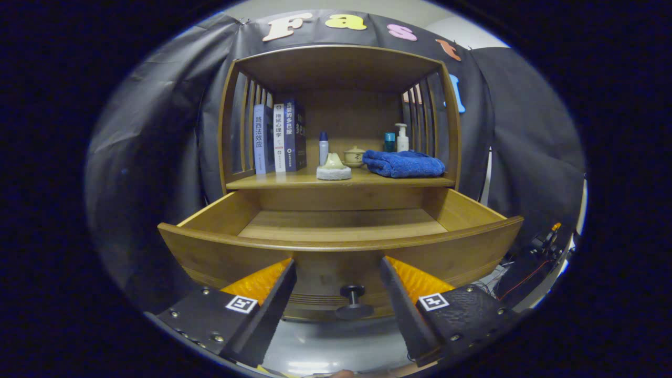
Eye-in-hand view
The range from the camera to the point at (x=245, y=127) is 41 centimetres.
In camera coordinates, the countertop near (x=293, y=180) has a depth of 35 centimetres.
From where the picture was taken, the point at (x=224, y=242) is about 13 centimetres away.
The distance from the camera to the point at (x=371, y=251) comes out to 14 centimetres.
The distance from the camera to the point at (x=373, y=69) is 38 centimetres.
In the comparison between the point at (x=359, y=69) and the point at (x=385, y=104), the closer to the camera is the point at (x=359, y=69).
